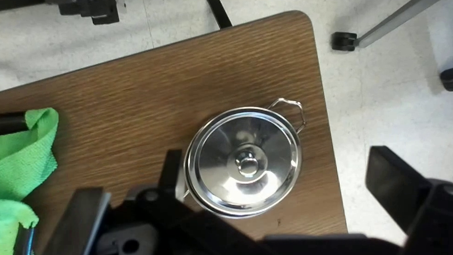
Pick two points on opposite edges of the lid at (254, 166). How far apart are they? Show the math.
Real size: about 9.6 cm
Edges: (194, 137), (293, 186)
Apparent size = sqrt((293 - 194)^2 + (186 - 137)^2) = 110 px
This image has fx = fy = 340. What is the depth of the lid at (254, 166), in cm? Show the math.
Distance = focal length * real size / apparent size = 340 * 9.6 / 110 = 29.7 cm
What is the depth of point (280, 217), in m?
0.345
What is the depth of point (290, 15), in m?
0.292
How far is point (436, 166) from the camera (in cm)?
110.9
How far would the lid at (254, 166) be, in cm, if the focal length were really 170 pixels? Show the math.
Distance = focal length * real size / apparent size = 170 * 9.6 / 110 = 14.8 cm
